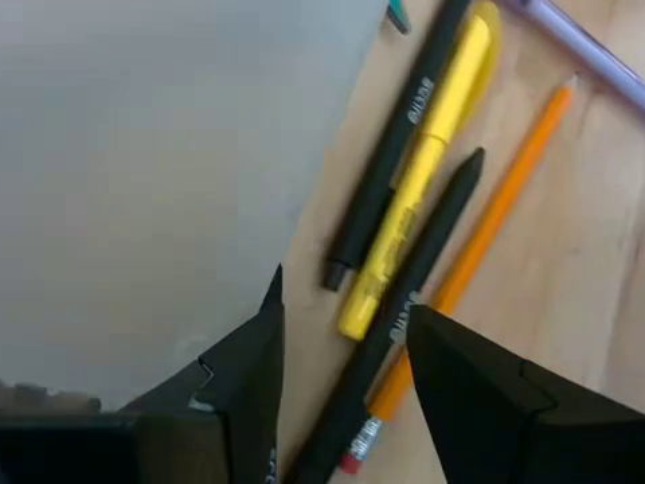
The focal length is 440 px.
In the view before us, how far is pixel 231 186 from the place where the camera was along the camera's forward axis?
0.14 m

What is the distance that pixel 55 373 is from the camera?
11.2 centimetres

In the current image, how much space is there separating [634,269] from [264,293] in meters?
0.18

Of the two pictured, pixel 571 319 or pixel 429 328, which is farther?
pixel 571 319

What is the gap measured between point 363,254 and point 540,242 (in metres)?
0.08

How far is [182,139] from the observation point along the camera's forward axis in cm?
13.0

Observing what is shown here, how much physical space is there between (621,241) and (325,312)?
150 millimetres

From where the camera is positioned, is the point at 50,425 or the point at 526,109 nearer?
the point at 50,425

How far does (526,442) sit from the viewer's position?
2.31 inches

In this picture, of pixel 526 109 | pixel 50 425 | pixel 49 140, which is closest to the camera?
pixel 50 425

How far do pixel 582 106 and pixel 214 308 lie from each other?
7.27 inches

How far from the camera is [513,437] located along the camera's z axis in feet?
0.20

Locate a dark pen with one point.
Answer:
[398,316]

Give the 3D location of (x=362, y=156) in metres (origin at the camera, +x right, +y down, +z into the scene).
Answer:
(0.014, -0.030, 0.155)

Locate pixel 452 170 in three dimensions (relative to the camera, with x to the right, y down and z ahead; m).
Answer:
(0.050, -0.028, 0.169)

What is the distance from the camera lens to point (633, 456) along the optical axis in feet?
0.14

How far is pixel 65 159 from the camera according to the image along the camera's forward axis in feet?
0.39

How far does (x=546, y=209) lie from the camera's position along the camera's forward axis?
0.19 meters
